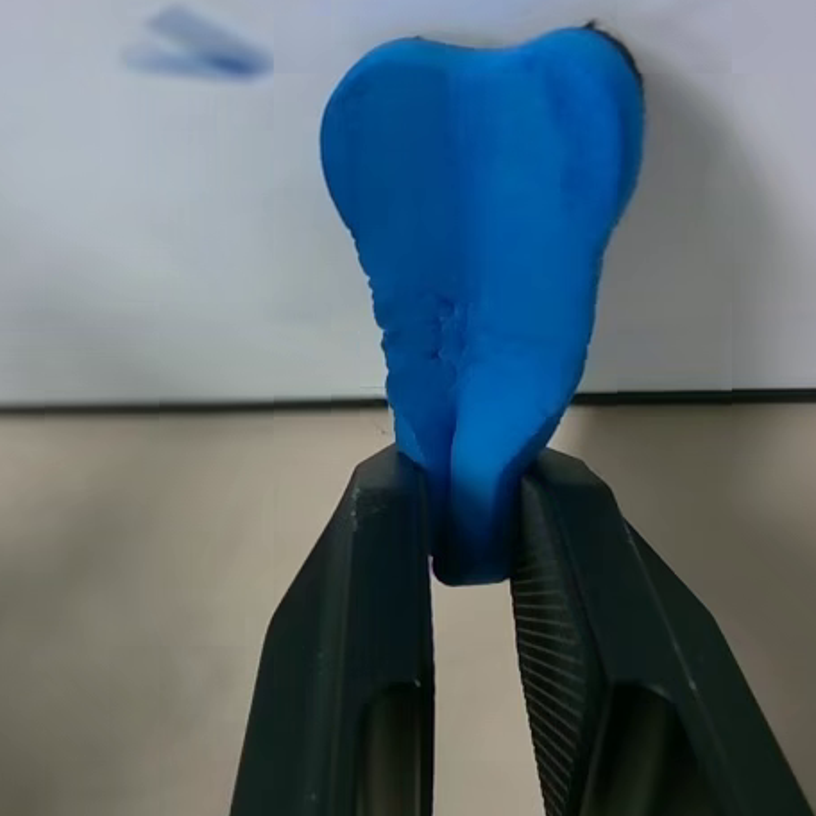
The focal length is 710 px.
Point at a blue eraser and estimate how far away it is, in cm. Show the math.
Location: (482, 165)
Opposite edges: (477, 51), (511, 560)
Size in the image = sqrt((511 - 477)**2 + (560 - 51)**2) = 510 px
Real size ~ 6.0 cm
Distance from the camera = focal length * real size / size in the image = 710 * 6.0 / 510 = 8.4 cm
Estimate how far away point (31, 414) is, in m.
0.180
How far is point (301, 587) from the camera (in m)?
0.070
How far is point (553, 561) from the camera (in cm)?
7.2
